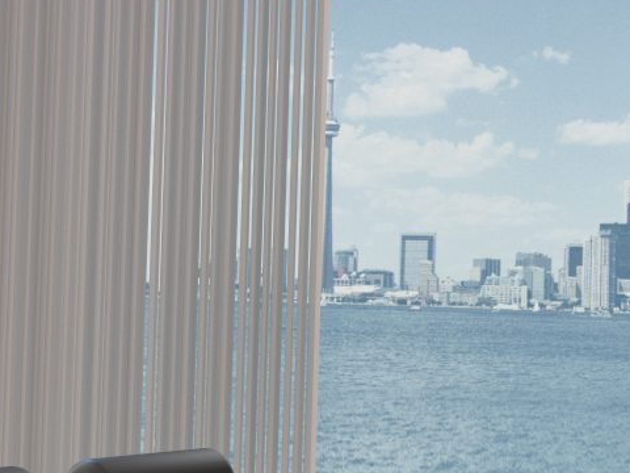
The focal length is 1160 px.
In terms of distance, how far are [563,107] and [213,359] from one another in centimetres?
2994

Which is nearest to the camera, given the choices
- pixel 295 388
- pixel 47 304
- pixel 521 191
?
pixel 47 304

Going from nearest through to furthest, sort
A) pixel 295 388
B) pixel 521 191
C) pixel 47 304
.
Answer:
1. pixel 47 304
2. pixel 295 388
3. pixel 521 191

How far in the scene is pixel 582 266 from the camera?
102 ft

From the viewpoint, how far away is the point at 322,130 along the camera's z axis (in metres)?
2.74

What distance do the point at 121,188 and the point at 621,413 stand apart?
29.7m

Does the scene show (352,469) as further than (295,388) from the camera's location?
Yes

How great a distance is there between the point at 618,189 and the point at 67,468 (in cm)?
2986

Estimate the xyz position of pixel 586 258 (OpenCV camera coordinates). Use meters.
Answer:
(7.22, 0.58, 31.11)

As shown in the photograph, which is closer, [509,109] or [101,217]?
[101,217]

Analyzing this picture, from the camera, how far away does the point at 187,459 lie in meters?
1.23

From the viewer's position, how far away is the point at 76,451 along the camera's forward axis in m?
2.51

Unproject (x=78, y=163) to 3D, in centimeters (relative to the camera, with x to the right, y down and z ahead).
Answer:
(-52, -16, 258)

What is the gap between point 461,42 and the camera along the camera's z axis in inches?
1268

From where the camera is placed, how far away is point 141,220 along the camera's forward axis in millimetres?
2594

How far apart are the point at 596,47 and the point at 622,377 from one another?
8804 mm

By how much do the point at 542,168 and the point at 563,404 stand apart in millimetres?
6321

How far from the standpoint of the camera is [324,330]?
1277 inches

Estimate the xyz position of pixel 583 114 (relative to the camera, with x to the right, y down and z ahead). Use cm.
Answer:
(718, -324, 3140)

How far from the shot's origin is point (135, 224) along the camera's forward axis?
258 centimetres

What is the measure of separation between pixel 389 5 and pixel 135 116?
30.8m

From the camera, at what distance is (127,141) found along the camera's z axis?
8.48 ft

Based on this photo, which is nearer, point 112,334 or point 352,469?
point 112,334
